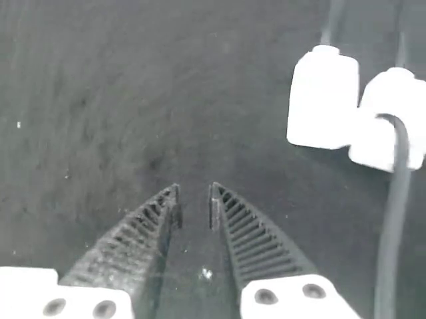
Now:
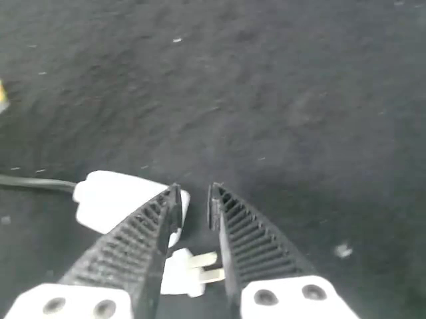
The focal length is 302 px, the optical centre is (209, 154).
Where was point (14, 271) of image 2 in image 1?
out of view
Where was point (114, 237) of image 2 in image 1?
on the gripper
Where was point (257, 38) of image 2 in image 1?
[90, 106]
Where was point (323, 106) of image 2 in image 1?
[160, 149]
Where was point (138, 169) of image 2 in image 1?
[10, 254]
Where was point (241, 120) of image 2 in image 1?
[93, 182]
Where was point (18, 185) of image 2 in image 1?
out of view
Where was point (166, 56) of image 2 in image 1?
[12, 143]
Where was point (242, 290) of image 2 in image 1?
on the gripper
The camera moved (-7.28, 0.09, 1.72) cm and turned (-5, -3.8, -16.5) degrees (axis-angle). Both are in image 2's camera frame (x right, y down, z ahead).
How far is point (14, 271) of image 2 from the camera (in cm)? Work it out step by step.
Same point in image 1: out of view, so can't triangulate
Depth by eye ≈ 16.8 cm
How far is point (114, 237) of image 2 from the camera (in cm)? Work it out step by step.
Same point in image 1: it moves with the camera, so can't triangulate
Depth by eye ≈ 9.5 cm
